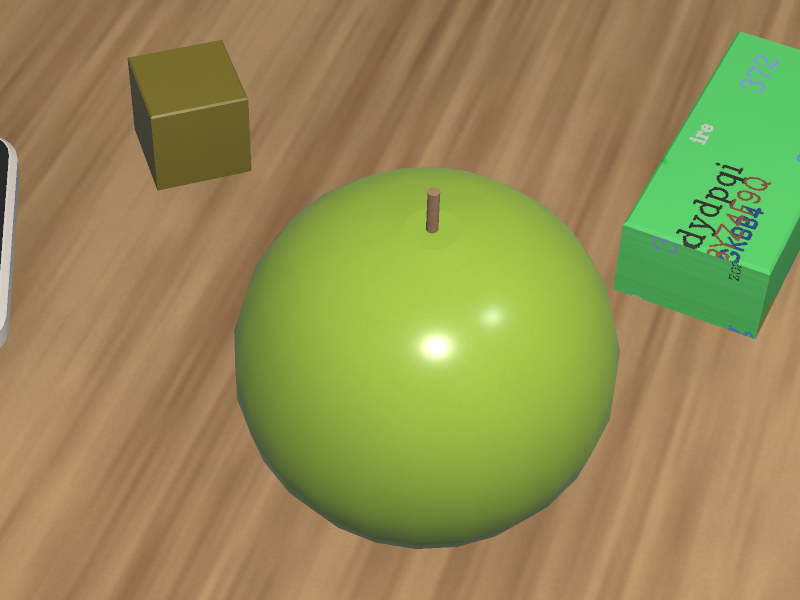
the box near 724,196 camera distance (mm):
472
3D distance between the box near 724,196 and the surface at 757,573 (mm):
98
which nearer the block near 190,114 vs the surface at 757,573:
surface at 757,573
